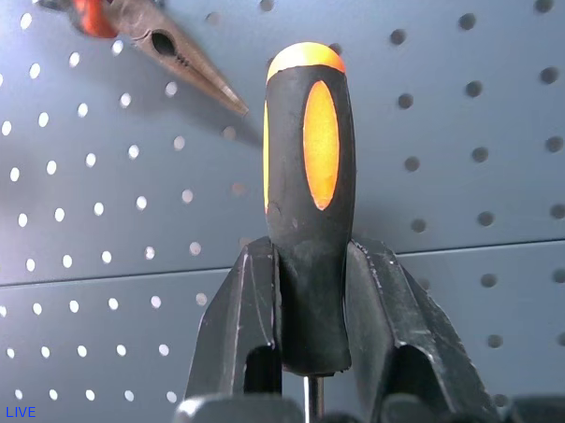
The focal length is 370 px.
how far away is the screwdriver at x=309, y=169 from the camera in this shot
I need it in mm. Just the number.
87
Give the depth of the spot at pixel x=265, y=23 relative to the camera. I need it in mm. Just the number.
165
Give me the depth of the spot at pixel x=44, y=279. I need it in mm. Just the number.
200
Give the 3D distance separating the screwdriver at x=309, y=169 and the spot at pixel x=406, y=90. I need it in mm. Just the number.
98
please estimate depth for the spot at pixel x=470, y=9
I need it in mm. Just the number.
154
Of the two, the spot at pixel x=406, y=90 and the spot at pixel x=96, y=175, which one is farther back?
spot at pixel x=96, y=175
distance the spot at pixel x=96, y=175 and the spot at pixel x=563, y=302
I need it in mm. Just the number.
228
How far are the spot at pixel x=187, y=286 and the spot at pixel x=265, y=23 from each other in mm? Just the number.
128
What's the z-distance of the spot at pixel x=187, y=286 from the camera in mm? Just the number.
181
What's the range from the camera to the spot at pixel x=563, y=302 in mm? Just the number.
159
